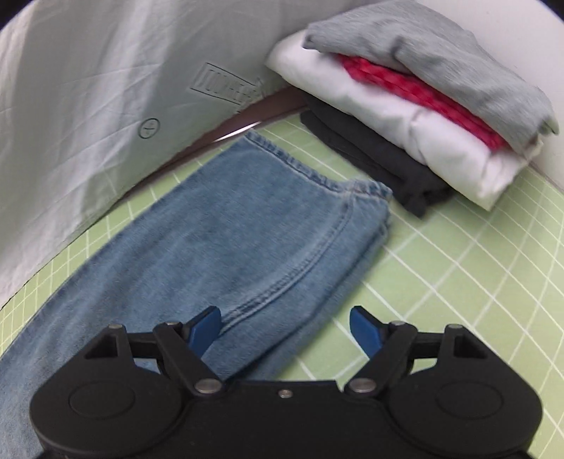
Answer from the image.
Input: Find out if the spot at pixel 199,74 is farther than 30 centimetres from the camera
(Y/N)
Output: N
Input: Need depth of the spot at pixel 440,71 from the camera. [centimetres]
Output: roughly 14.6 centimetres
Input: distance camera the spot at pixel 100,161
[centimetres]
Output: roughly 24.2 centimetres
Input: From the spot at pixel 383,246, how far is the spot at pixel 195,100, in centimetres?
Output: roughly 24.4 centimetres
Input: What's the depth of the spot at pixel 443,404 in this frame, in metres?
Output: roughly 0.043 metres
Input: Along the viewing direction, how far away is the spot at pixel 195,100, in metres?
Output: roughly 0.237 metres
